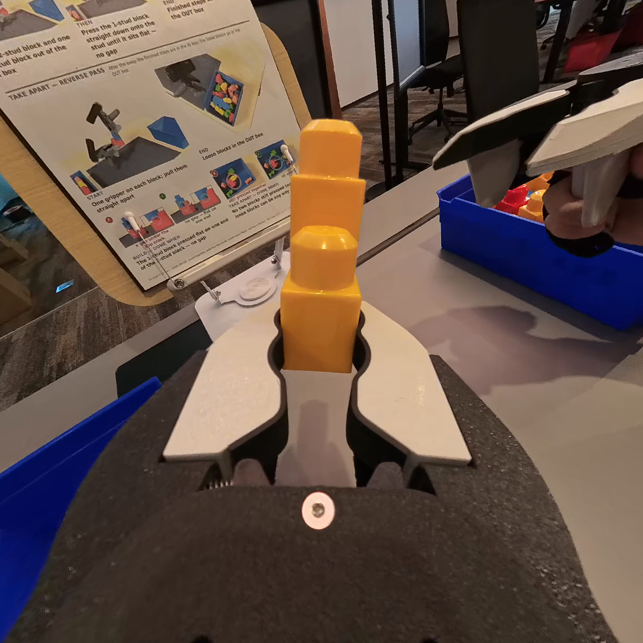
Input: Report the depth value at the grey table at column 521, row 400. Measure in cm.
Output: approximately 28.9 cm
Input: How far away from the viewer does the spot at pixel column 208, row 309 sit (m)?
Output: approximately 0.515 m
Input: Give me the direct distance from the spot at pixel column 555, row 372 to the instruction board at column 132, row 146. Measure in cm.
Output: approximately 53.1 cm
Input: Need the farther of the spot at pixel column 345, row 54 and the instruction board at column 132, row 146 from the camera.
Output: the spot at pixel column 345, row 54
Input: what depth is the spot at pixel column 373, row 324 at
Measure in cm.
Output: approximately 11.0 cm
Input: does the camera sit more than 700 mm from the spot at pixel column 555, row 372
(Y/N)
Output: N
